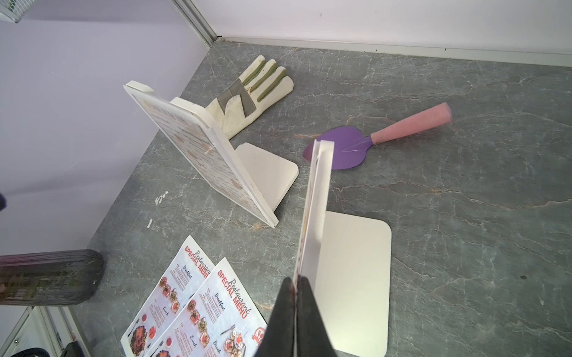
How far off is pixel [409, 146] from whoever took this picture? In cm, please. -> 30.6 cm
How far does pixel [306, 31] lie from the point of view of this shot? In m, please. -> 0.438 m
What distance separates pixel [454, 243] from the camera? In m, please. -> 0.250 m
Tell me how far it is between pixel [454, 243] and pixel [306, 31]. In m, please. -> 0.439 m
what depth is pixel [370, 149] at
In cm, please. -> 32.7 cm
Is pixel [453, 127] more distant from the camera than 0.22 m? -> yes
